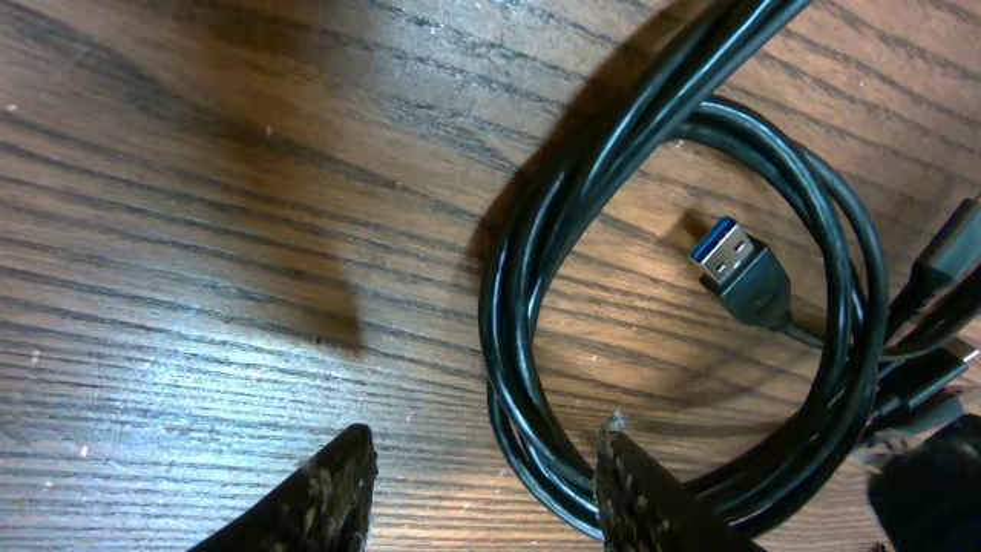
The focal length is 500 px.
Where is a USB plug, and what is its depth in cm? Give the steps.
Location: (744, 275)
Opposite edges: (722, 303), (772, 253)
Apparent span = sqrt((772 - 722)**2 + (303 - 253)**2) = 71 px
True span ~ 1.6 cm
Depth = focal length * true span / apparent span = 500 * 1.6 / 71 = 11.3 cm
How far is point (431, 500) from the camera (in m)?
0.134
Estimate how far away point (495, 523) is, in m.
0.146
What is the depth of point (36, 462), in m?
0.097
